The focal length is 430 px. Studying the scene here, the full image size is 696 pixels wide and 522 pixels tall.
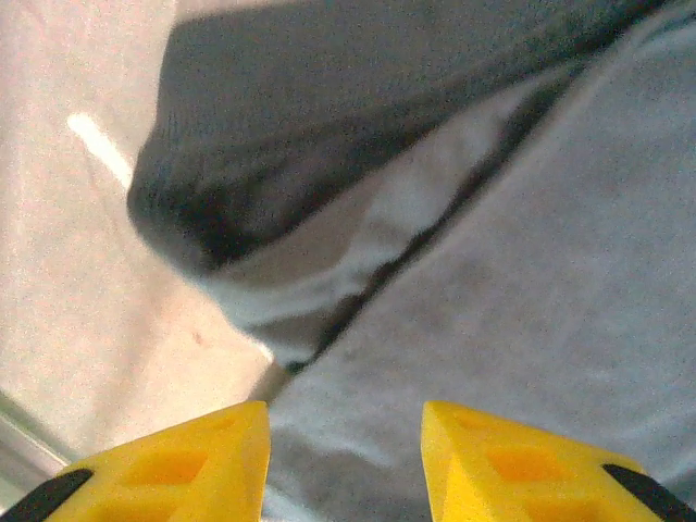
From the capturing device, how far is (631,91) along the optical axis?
105 mm

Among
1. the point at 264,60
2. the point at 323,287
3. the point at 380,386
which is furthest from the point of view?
the point at 380,386

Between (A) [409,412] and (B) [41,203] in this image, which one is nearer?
(B) [41,203]

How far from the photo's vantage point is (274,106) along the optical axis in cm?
9.7

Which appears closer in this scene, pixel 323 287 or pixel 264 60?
pixel 264 60

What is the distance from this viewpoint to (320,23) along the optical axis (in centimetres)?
9.1

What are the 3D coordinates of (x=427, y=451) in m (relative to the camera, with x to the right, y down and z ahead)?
(0.018, 0.040, 0.089)

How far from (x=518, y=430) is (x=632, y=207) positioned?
81 mm

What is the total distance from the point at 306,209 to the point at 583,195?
0.075 metres

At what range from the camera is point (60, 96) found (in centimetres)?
9.1

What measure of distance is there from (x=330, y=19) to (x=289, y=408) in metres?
0.108

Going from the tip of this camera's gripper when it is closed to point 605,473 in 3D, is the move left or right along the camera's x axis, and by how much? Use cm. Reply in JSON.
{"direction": "right", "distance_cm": 3.7}

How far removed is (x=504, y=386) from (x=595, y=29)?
104 millimetres

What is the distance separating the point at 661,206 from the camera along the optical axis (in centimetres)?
12.0

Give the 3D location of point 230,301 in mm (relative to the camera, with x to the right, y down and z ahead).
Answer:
(-28, 10, 108)

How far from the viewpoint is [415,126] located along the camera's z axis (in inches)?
4.00

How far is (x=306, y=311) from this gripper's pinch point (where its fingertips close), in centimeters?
3.4

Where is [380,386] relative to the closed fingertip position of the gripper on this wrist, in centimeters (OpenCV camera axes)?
(1.1, 0.4, 4.2)

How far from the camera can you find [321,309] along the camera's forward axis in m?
0.119

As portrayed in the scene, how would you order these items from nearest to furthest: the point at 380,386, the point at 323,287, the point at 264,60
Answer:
1. the point at 264,60
2. the point at 323,287
3. the point at 380,386

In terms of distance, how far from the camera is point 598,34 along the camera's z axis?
0.321 ft

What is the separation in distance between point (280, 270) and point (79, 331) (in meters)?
0.058

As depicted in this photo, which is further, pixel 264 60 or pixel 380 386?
pixel 380 386

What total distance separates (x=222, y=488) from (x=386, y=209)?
0.072 meters

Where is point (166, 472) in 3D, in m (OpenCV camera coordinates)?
(-0.030, 0.036, 0.072)

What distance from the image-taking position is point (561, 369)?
14.1cm

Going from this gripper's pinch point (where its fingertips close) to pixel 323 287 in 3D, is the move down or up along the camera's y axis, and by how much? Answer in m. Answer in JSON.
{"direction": "up", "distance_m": 0.029}
